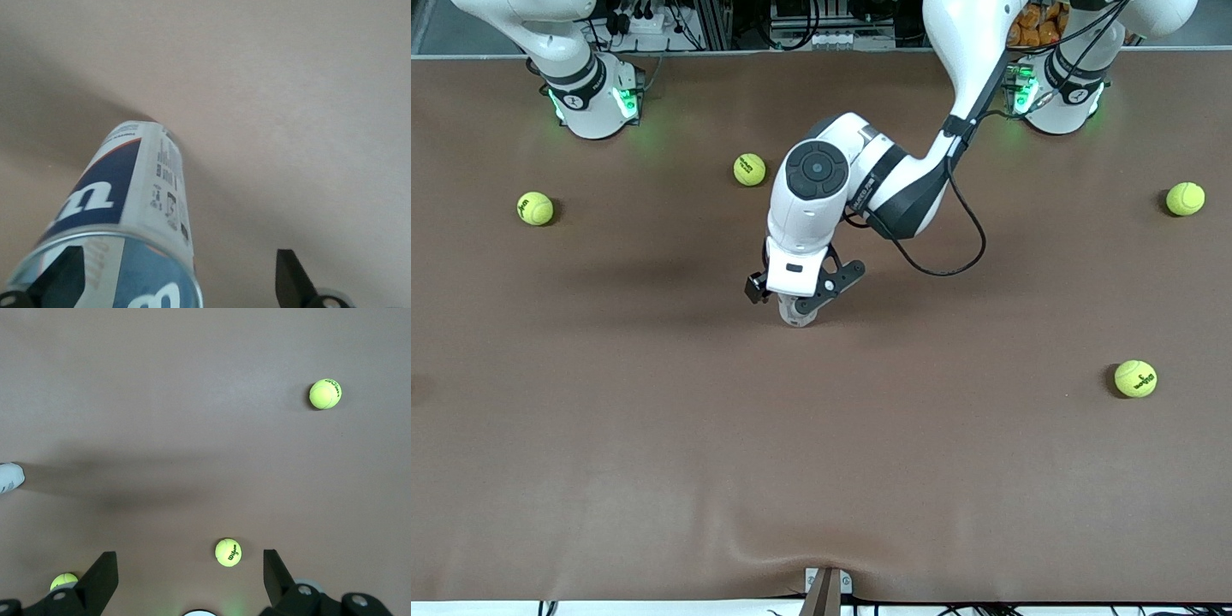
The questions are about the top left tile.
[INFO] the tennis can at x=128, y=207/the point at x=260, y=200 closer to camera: tennis can at x=128, y=207
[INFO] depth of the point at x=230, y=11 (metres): 0.293
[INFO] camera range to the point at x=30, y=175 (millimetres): 312
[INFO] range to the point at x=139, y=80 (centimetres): 30.0
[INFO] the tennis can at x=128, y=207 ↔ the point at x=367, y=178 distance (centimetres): 30.6
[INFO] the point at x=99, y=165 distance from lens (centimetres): 20.2
